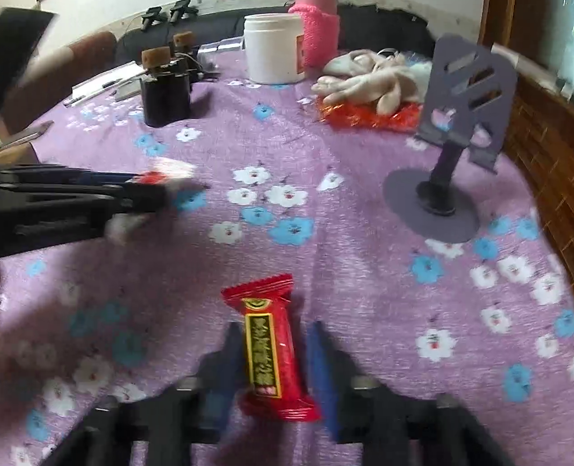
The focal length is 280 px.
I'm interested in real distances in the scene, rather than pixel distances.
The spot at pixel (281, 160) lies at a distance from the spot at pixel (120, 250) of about 13.9cm.
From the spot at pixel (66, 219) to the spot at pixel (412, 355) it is 16.6cm.
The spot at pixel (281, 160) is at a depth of 21.9cm.
